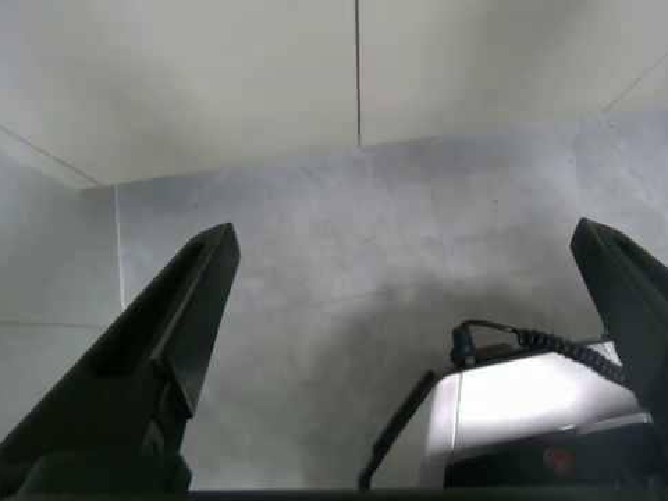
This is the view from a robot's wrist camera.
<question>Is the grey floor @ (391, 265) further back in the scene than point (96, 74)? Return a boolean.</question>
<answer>true</answer>
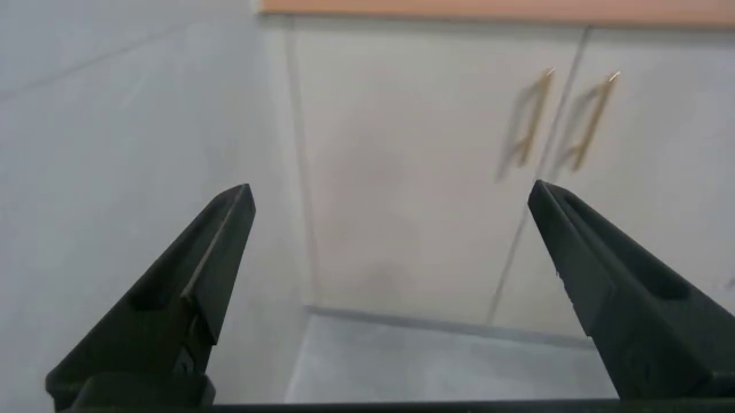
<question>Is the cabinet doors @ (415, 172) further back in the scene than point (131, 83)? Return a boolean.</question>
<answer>true</answer>
